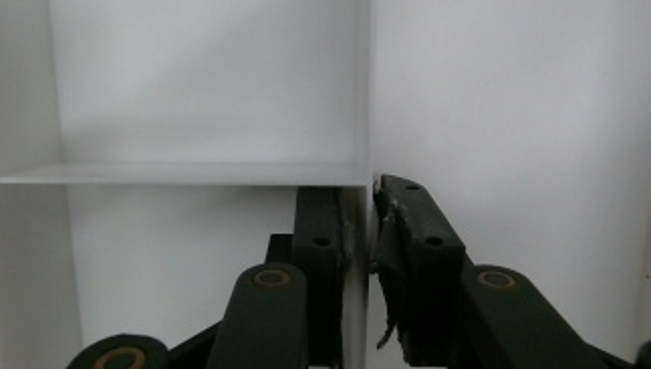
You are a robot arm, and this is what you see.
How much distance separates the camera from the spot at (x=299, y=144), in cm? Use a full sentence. From where the picture was taken, the spot at (x=299, y=144) is about 11.5 cm away.
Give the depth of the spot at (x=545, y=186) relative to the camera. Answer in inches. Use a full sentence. The spot at (x=545, y=186) lies at roughly 5.4 in from the camera.
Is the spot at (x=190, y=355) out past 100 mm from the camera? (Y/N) N
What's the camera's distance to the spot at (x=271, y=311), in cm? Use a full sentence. Looking through the camera, the spot at (x=271, y=311) is about 6.3 cm away.
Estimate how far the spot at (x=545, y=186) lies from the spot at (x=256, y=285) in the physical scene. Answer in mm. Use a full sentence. The real-world distance between the spot at (x=256, y=285) and the spot at (x=545, y=186) is approximately 105 mm.
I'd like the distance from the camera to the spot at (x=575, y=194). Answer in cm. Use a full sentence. Measured from the camera, the spot at (x=575, y=194) is 13.7 cm away.
